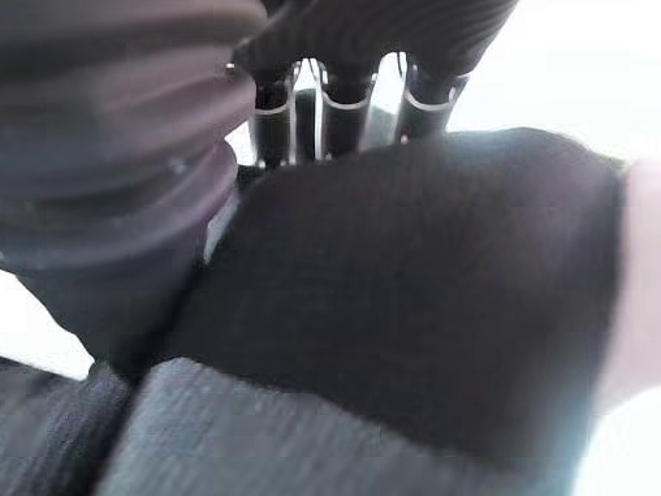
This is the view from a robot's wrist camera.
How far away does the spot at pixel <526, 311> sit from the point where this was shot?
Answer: Around 7.6 cm
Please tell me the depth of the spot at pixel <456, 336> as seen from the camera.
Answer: Around 7.3 cm
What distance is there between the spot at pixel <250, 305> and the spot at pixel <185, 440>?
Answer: Around 2.4 cm
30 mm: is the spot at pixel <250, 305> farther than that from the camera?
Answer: Yes
